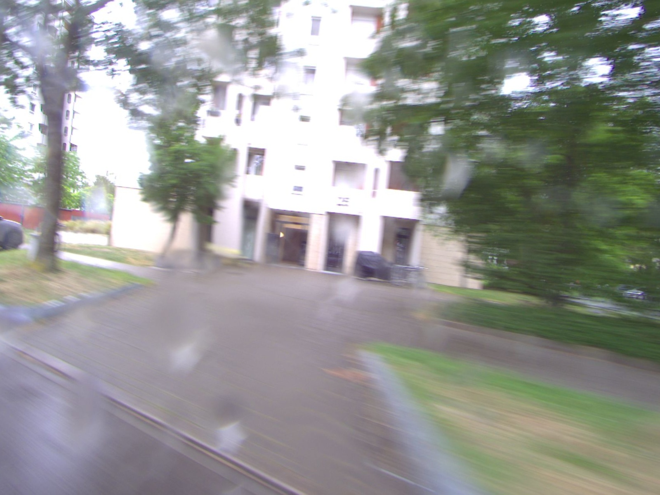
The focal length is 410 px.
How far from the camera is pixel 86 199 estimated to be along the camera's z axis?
46.9 m

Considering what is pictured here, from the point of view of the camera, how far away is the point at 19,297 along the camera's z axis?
6.18 m

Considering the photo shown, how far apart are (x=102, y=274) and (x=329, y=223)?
46.1 feet

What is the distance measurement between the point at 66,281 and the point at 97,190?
153ft

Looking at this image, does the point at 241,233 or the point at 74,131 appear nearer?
the point at 241,233

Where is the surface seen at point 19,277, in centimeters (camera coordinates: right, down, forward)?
(-574, 53, 736)

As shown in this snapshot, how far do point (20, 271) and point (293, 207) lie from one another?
1537 cm

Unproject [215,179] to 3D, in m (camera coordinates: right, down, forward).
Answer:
(-4.54, -2.60, 16.02)

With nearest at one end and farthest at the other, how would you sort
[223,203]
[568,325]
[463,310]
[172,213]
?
[568,325], [463,310], [172,213], [223,203]

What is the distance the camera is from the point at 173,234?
20761mm

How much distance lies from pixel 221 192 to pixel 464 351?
12.2 meters

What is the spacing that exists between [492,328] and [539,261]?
2.09m

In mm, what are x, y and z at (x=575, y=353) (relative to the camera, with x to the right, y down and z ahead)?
(4480, 1860, 7519)

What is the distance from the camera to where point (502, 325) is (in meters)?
8.21

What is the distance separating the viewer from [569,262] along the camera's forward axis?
8.66 metres

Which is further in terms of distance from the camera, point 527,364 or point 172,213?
point 172,213

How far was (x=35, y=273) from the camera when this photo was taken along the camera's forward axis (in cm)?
763

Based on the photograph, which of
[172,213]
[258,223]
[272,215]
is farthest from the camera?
[272,215]

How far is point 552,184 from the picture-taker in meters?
8.68

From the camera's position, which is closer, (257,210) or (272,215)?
(257,210)

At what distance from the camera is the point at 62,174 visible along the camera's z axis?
7.97 meters

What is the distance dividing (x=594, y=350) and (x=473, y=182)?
378 cm

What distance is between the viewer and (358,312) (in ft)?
30.2
